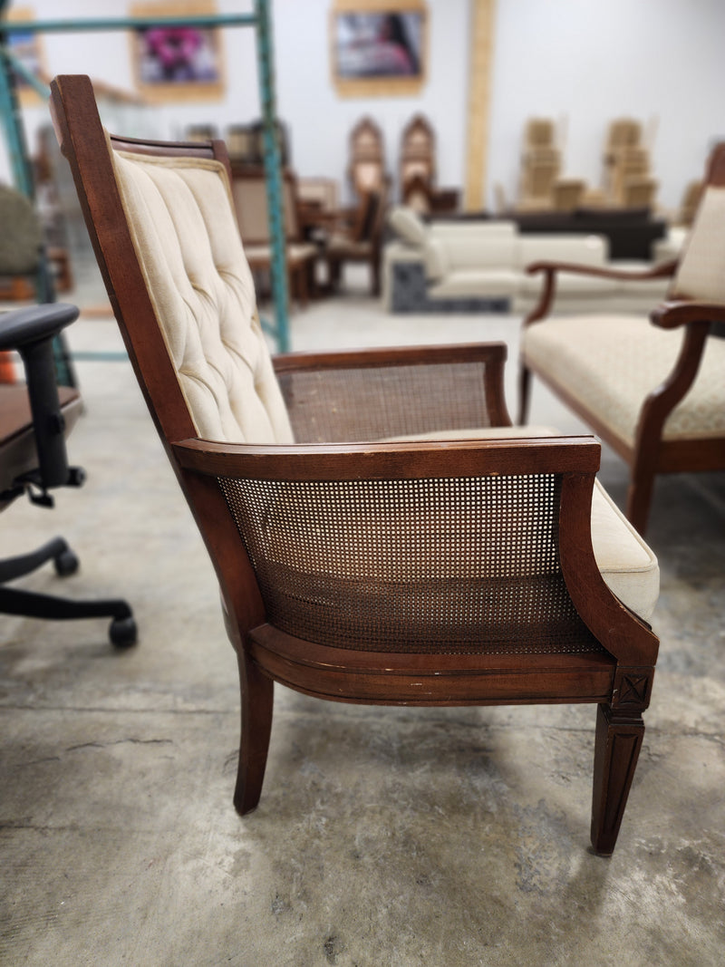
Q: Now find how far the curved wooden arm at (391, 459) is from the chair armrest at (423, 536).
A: 135 millimetres
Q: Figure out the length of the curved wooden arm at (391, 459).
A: 521 millimetres
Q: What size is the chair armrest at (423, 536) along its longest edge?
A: 653 millimetres
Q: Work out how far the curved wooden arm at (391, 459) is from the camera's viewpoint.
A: 1012 millimetres
